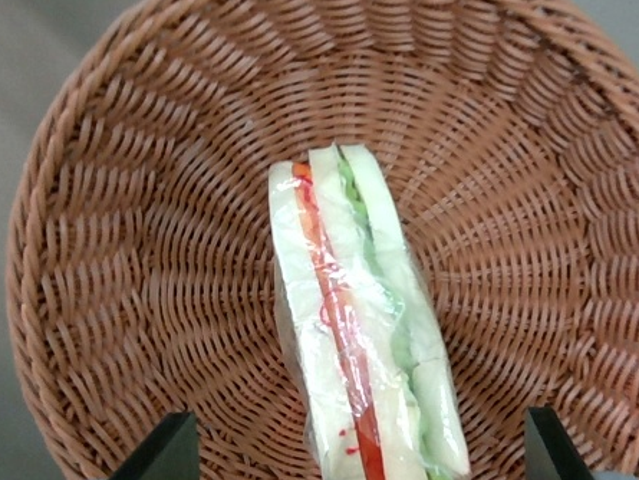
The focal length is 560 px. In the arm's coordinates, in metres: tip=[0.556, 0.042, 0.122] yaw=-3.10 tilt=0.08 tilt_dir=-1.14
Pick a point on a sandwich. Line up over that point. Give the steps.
Sandwich: at (362, 351)
Going straight down, the gripper lands at: (364, 366)
Offset right in the image ≈ -0.001 m
Offset up in the image ≈ 0.003 m
Image right, in the arm's axes = (cos(yaw), sin(yaw)) = (cos(-3.10), sin(-3.10)) = (-0.999, -0.042)
Image up, in the arm's axes = (-sin(yaw), cos(yaw)) = (0.042, -0.999)
Move = offset right × image right + offset up × image up = -0.001 × (-0.999, -0.042) + 0.003 × (0.042, -0.999) = (0.001, -0.003) m
Target = tip + move = (0.556, 0.042) + (0.001, -0.003) = (0.557, 0.039) m
Distance to move = √(0.001² + (-0.003)²) = 0.003 m
Lined up to begin with (within 0.02 m)? 0.003 < 0.02, so yes
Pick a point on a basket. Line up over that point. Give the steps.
Basket: at (124, 222)
Going straight down, the gripper lands at: (364, 366)
Offset right in the image ≈ -0.122 m
Offset up in the image ≈ 0.039 m
Image right, in the arm's axes = (cos(yaw), sin(yaw)) = (cos(-3.10), sin(-3.10)) = (-0.999, -0.042)
Image up, in the arm's axes = (-sin(yaw), cos(yaw)) = (0.042, -0.999)
Move = offset right × image right + offset up × image up = -0.122 × (-0.999, -0.042) + 0.039 × (0.042, -0.999) = (0.124, -0.034) m
Target = tip + move = (0.556, 0.042) + (0.124, -0.034) = (0.680, 0.008) m
Distance to move = √(0.124² + (-0.034)²) = 0.129 m
Lined up to begin with (within 0.02 m)? 0.129 ≥ 0.02, so no
